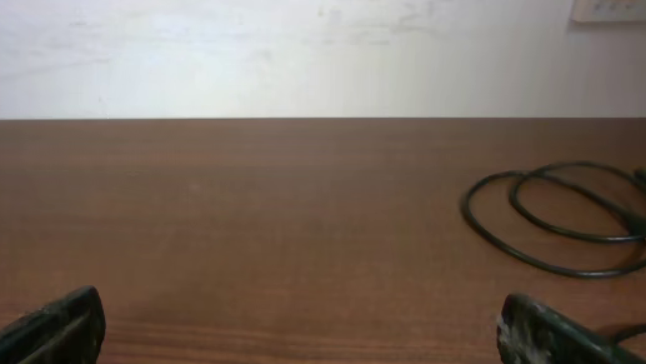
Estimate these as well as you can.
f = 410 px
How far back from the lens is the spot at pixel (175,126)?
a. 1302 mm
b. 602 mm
b.
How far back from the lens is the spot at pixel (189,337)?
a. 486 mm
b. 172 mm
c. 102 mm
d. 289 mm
d.
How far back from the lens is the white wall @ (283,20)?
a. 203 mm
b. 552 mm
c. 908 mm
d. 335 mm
b.
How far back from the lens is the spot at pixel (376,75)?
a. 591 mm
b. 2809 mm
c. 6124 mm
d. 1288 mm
a.
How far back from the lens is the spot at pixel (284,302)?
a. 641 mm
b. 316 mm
b.
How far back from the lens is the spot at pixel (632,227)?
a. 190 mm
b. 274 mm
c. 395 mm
c.
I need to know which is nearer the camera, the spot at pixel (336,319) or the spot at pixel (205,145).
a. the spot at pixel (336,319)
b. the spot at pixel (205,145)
a.
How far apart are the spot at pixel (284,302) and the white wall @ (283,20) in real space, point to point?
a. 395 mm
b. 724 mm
a.
